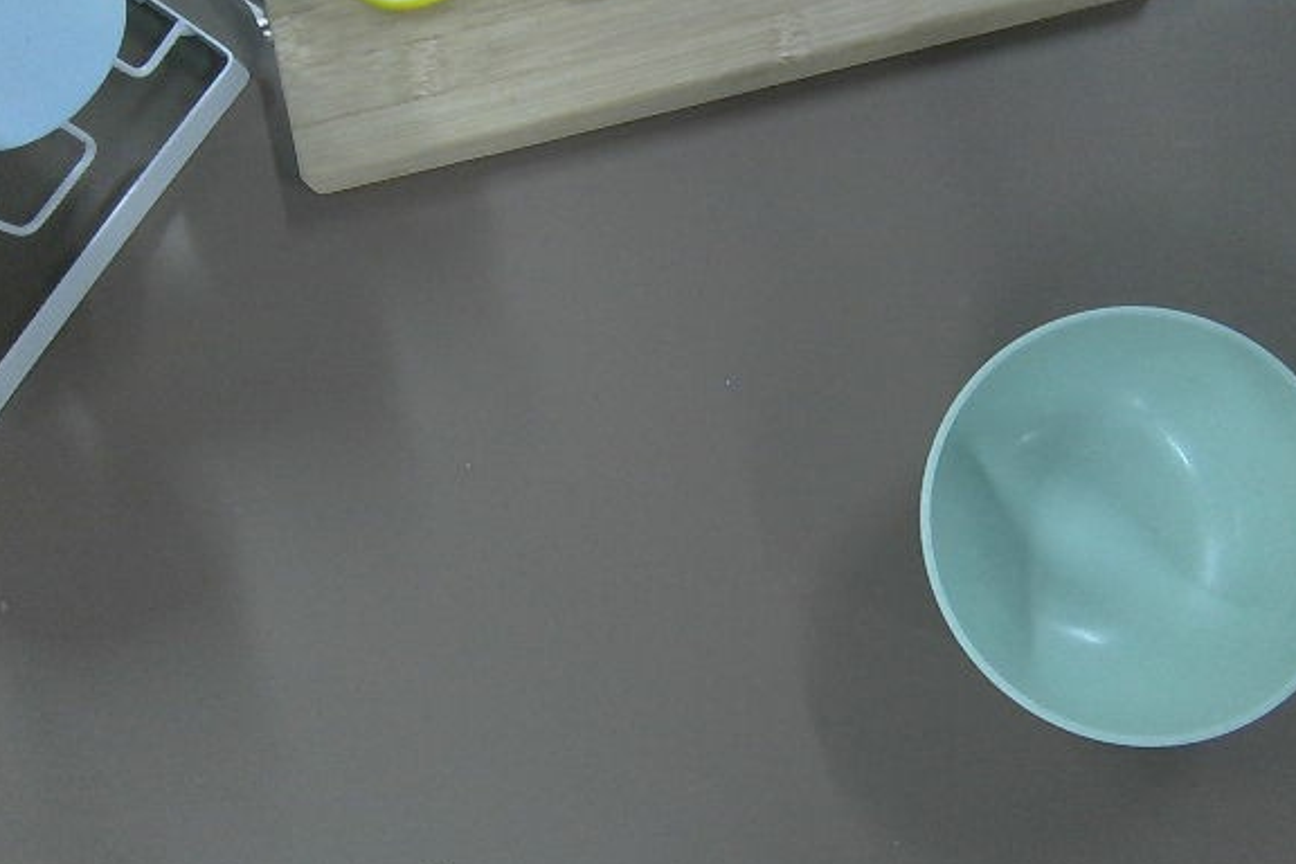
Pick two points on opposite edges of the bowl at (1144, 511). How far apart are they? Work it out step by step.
Real size ≈ 13.7 cm
Edges: (1140, 307), (1140, 745)
Size in pixels = 745 - 307 = 438 px
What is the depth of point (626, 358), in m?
0.388
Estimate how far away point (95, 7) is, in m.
0.307
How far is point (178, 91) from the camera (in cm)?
39.6
